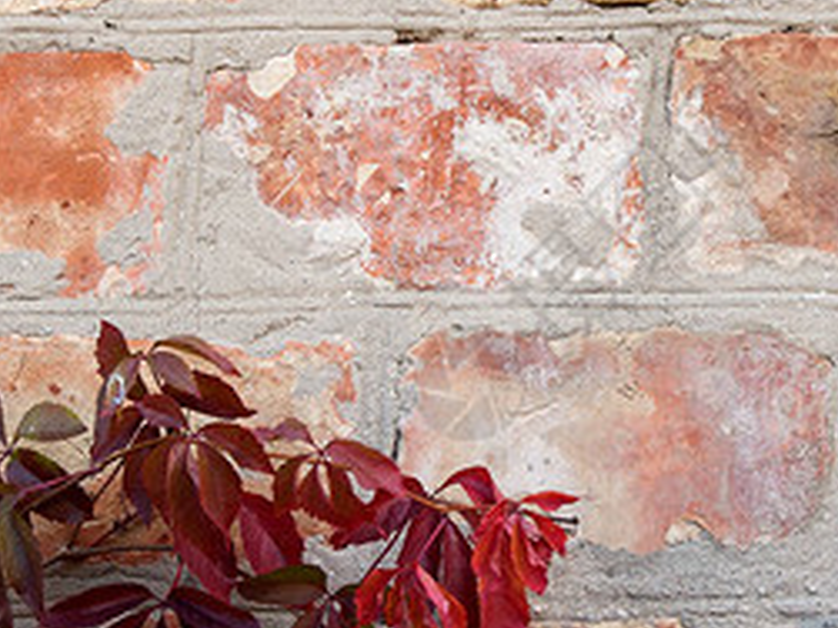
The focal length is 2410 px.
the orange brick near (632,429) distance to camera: 125 centimetres
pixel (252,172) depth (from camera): 127 centimetres
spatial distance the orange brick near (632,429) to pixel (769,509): 8 centimetres
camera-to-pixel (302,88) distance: 127 centimetres
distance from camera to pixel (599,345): 125 centimetres
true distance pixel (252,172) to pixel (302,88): 5 centimetres
